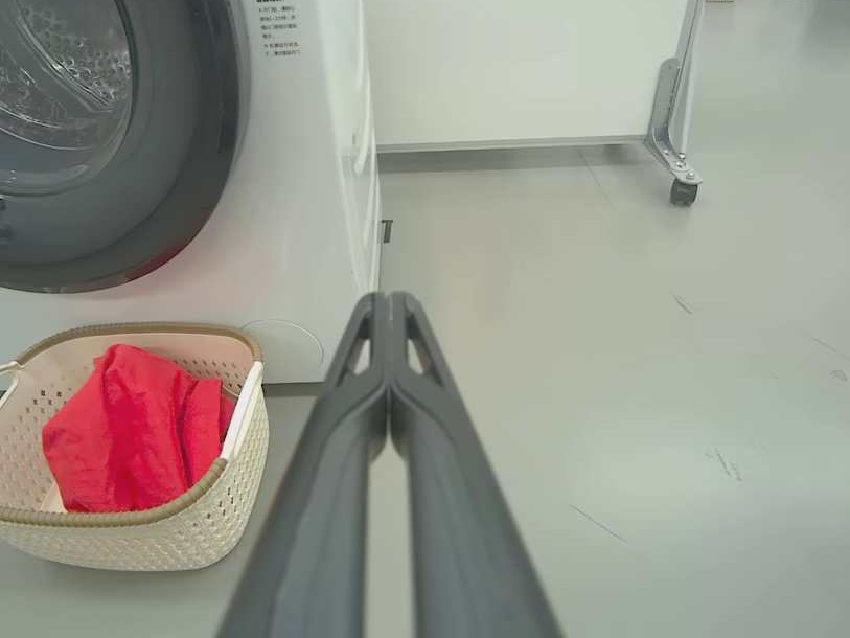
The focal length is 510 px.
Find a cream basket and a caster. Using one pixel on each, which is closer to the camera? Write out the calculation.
Cream basket: pixel (116, 534), depth ≈ 45.3 cm
Caster: pixel (680, 189), depth ≈ 98.1 cm
Depths: 45.3 < 98.1
Answer: cream basket
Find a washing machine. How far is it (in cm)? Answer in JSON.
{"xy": [315, 146], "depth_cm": 47.3}
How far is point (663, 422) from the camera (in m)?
0.617
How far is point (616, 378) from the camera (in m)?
0.678
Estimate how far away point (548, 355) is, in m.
0.722
